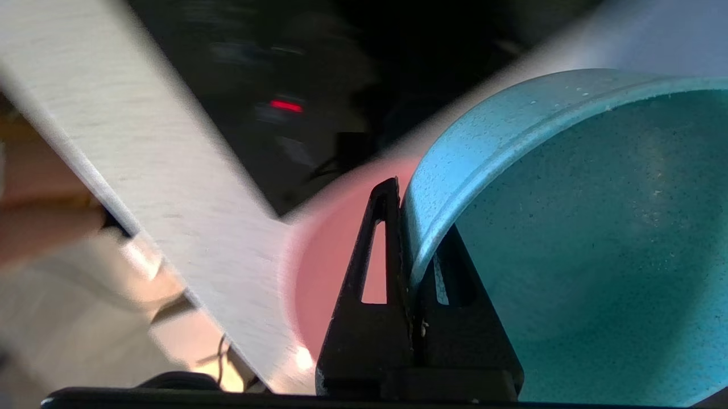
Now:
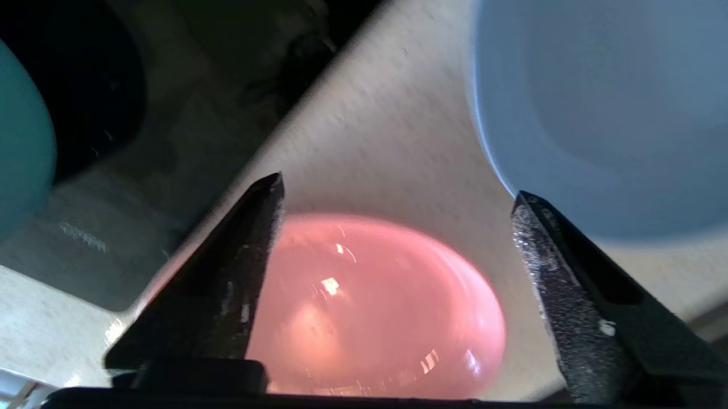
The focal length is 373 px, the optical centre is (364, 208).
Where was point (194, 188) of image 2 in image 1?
[372, 138]
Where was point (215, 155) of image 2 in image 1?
[396, 120]
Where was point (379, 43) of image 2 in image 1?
[517, 78]
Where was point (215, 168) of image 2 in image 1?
[392, 128]
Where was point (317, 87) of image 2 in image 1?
[475, 94]
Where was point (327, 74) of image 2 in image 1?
[483, 88]
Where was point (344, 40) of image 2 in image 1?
[499, 72]
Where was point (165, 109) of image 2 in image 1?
[381, 83]
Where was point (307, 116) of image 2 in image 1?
[463, 109]
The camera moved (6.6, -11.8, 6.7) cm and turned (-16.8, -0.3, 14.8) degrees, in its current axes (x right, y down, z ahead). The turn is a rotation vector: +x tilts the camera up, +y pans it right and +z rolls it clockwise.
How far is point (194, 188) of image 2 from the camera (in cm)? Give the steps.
Match in image 1: (372, 138)
Lens distortion: small
Without the rotation = (372, 138) rotated by (16.8, 0.3, -14.8) degrees = (340, 16)
Disparity in y = 16 - 188 = -172 px
Pixels from centre = 16 - 208 = -192 px
Depth = (focal length × move down - pixels from centre × move ahead) / disparity = (373 × (-11.8) - (-192) × 6.7) / (-172) = (-4401.4 - (-1286.4)) / (-172) = -3115 / (-172) = 18.1 cm
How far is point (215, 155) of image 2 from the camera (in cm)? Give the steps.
Match in image 1: (396, 120)
Lens distortion: small
Without the rotation = (396, 120) rotated by (16.8, 0.3, -14.8) degrees = (360, -13)
Disparity in y = -13 - 155 = -168 px
Pixels from centre = -13 - 208 = -221 px
Depth = (focal length × move down - pixels from centre × move ahead) / disparity = (373 × (-11.8) - (-221) × 6.7) / (-168) = (-4401.4 - (-1480.7)) / (-168) = -2920.7 / (-168) = 17.4 cm
